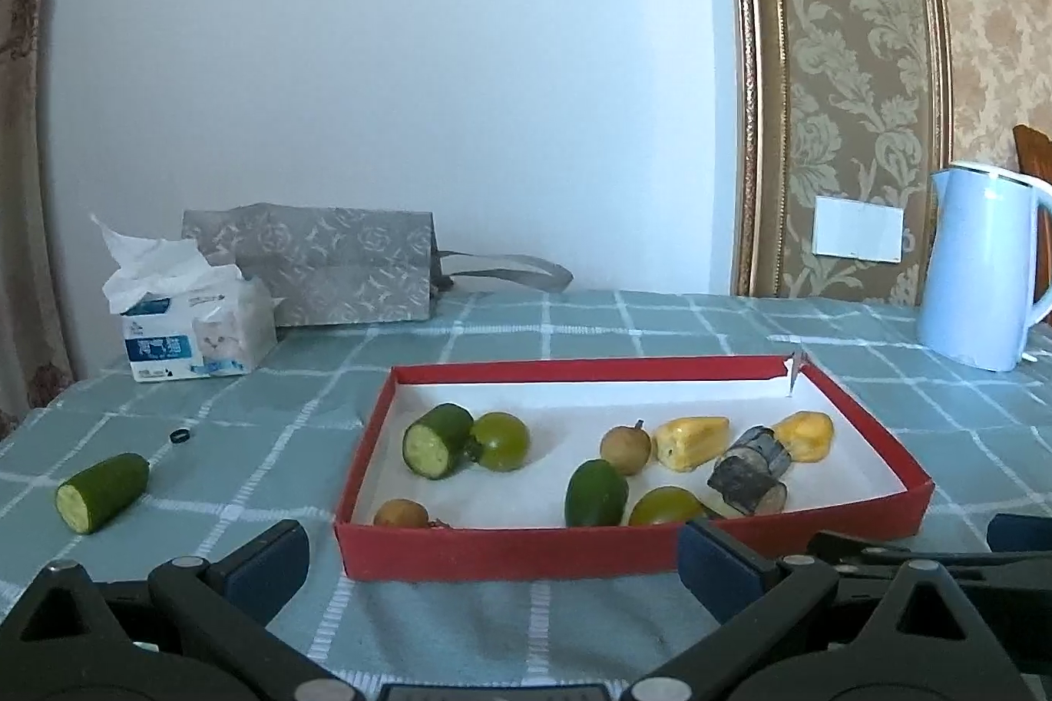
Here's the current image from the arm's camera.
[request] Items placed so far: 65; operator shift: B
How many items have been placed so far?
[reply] 65 items
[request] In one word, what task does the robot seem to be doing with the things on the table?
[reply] Sorting
[request] will need to grip the round green fruit seen at <503, 441>, how wide is it
Answer in m.
[reply] 0.033
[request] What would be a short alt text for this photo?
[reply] Robot grippers facing a red-rimmed box of produce
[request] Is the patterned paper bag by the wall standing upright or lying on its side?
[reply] It is lying on its side.
